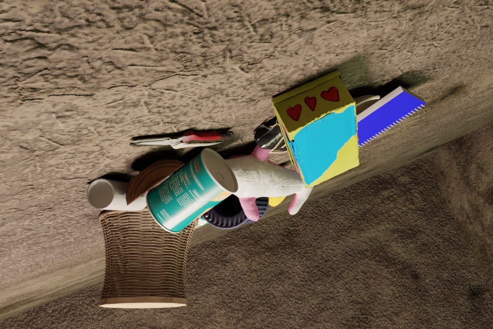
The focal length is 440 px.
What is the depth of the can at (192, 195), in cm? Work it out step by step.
Opposite edges: (153, 218), (228, 165)
Real size ≈ 17.3 cm
Apparent size = √((228 - 153)² + (218 - 165)²) = 92 px
Distance = focal length × real size / apparent size = 440 × 17.3 / 92 = 82.7 cm
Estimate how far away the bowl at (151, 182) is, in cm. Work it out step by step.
Opposite edges: (126, 202), (184, 163)
Real size ≈ 11.9 cm
Apparent size = √((184 - 126)² + (202 - 163)²) = 70 px
Distance = focal length × real size / apparent size = 440 × 11.9 / 70 = 74.8 cm
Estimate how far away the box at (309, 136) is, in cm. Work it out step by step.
Opposite edges: (303, 84), (341, 173)
Real size ≈ 17.0 cm
Apparent size = √((341 - 303)² + (173 - 84)²) = 97 px
Distance = focal length × real size / apparent size = 440 × 17.0 / 97 = 77.1 cm
